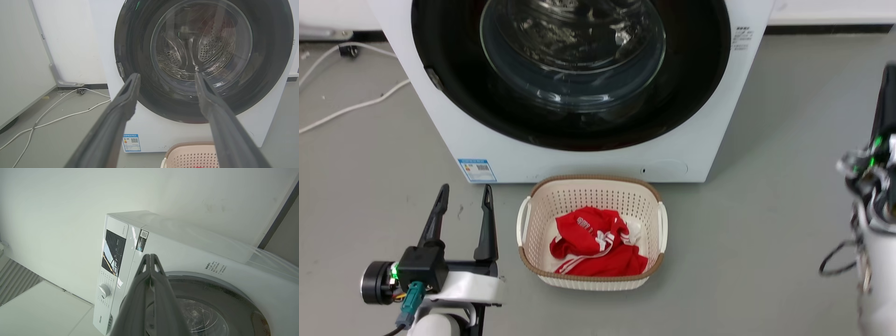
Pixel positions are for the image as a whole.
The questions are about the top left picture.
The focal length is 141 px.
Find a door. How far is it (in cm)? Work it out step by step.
Position in the image: (274, 41)
Opposite edges: (114, 46), (291, 46)
Apparent size = 291 - 114 = 177 px
Physical size ≈ 48.5 cm
Depth = focal length × physical size / apparent size = 141 × 48.5 / 177 = 38.6 cm
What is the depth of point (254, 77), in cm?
42.5
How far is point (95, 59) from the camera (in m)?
1.057
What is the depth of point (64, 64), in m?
1.070
